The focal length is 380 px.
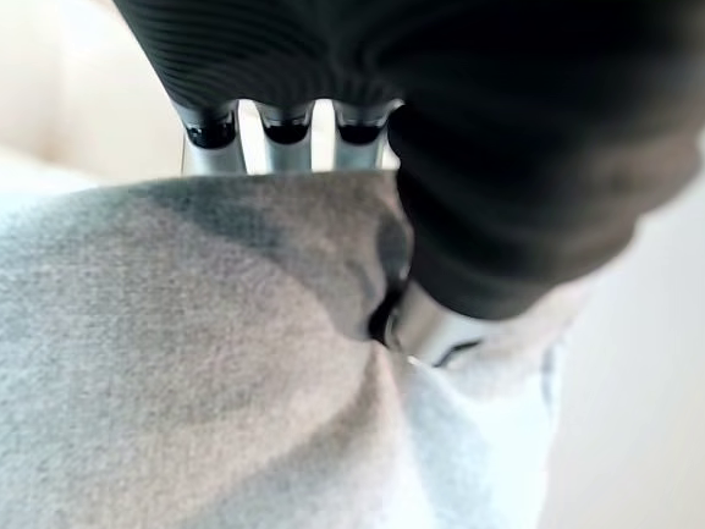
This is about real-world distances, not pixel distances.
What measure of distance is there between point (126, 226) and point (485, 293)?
83mm

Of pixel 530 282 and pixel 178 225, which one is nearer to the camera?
pixel 530 282

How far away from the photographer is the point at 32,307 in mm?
82

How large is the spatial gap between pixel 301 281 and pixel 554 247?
0.209 ft

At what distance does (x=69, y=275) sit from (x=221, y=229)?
0.034m

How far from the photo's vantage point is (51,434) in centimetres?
8.5

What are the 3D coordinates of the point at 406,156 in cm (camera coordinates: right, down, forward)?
(1.0, -1.9, 6.9)

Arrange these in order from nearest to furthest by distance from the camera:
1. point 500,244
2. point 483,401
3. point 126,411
point 500,244
point 126,411
point 483,401

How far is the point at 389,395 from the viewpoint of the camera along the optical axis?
0.109m

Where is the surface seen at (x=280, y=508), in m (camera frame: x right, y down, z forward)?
(-0.018, 0.062, 0.096)

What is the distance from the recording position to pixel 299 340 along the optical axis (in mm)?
104

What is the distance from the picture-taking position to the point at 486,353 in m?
0.108

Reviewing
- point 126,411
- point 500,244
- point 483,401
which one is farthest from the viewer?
point 483,401

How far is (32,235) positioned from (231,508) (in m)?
0.077

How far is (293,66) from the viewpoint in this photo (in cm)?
8.0

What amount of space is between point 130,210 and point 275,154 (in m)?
0.059

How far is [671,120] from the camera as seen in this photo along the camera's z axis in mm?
50

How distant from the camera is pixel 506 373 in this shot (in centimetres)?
11.1

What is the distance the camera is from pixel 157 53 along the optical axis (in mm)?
83

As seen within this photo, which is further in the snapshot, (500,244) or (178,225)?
(178,225)

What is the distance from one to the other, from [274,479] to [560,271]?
0.276 feet

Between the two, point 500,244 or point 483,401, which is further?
point 483,401

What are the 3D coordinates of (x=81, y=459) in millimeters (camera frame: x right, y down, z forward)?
(-62, 45, 86)
